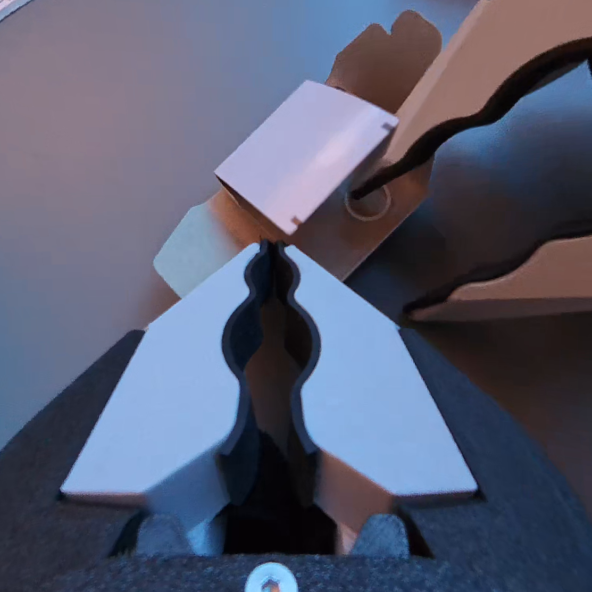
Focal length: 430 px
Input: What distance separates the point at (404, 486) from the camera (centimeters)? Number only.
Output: 6.6
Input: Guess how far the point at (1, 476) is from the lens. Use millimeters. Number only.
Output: 64
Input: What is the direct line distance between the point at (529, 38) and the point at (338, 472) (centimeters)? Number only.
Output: 10.4
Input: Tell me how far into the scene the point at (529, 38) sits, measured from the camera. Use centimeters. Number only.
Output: 10.0
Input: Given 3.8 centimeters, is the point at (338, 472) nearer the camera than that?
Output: no
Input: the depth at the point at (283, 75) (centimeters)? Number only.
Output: 17.0
